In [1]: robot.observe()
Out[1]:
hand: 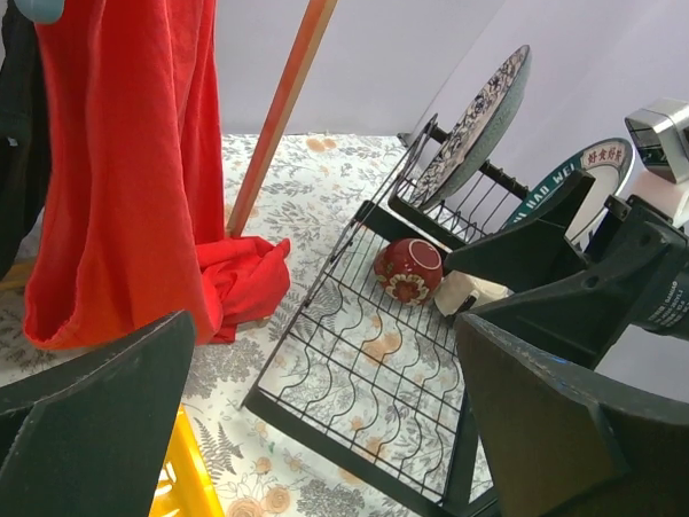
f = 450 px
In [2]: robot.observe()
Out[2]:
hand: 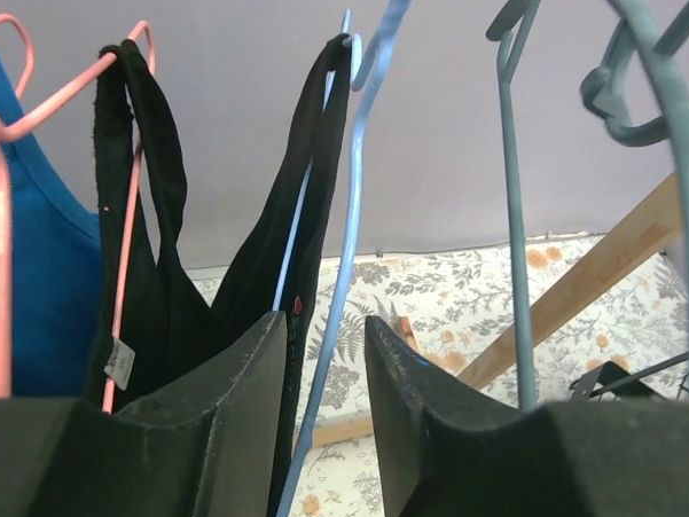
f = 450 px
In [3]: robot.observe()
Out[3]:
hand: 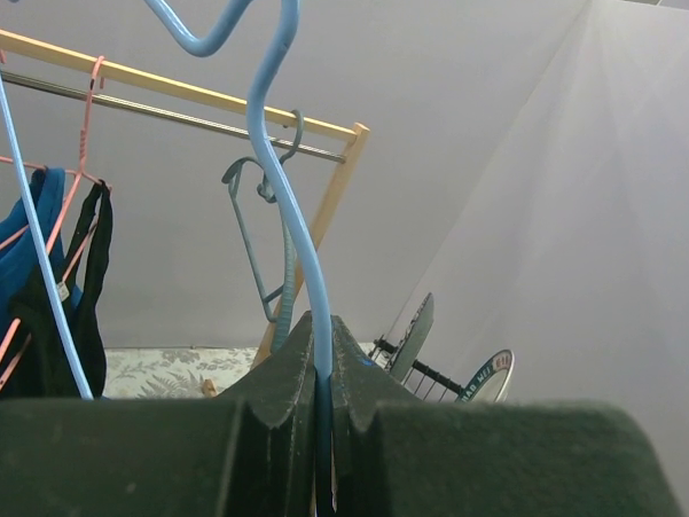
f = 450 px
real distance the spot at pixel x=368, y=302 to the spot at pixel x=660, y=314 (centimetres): 63.9
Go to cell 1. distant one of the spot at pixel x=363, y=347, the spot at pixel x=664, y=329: spot at pixel x=363, y=347
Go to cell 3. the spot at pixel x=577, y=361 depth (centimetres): 88.9
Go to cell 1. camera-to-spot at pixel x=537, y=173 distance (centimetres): 87.5
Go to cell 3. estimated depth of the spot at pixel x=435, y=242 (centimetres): 118.1
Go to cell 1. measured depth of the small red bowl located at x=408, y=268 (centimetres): 69.5
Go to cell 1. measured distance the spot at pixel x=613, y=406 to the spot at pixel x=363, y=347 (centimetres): 57.9
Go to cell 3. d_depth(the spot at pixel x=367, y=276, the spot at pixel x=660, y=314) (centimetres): 36.3
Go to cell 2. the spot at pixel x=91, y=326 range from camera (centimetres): 31.7
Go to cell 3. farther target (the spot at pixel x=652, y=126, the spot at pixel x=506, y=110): spot at pixel x=506, y=110
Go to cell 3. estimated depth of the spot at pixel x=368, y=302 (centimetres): 120.3
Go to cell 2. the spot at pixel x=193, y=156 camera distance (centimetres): 50.6
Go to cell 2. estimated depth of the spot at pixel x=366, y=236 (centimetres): 70.0
